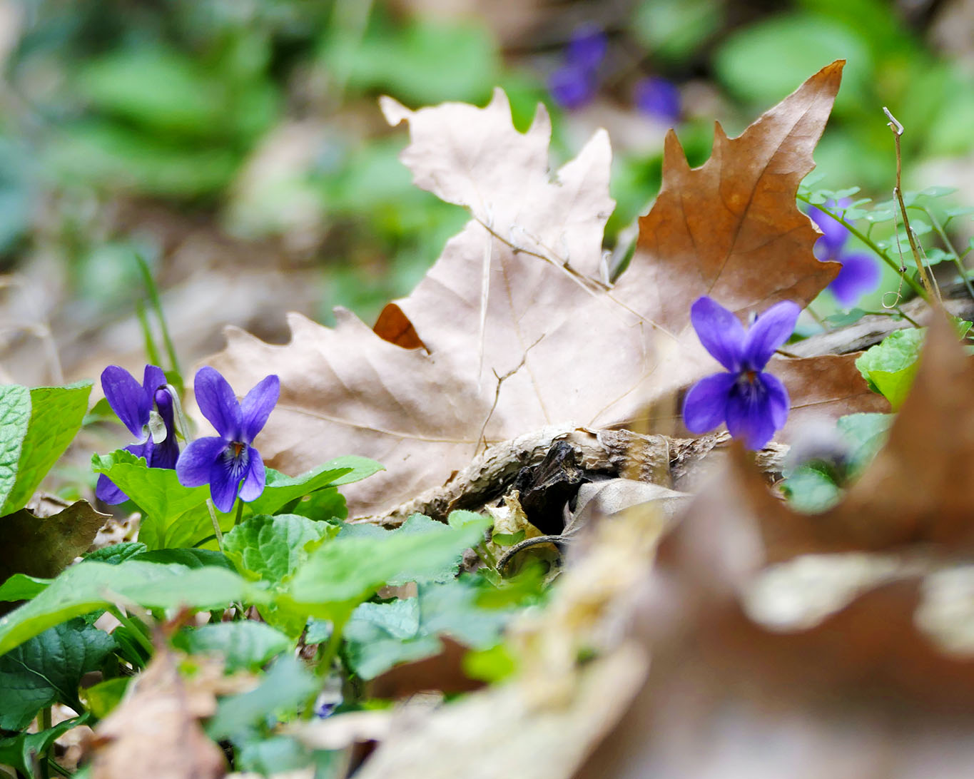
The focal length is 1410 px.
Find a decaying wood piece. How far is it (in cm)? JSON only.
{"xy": [587, 458], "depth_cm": 23.0}
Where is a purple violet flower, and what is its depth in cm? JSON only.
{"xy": [743, 375], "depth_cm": 21.4}
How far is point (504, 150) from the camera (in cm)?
29.9
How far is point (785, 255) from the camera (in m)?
0.247
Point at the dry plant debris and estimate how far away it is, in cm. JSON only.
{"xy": [549, 300], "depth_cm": 27.3}
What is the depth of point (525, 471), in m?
0.234
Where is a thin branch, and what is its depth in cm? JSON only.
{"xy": [904, 210], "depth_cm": 22.5}
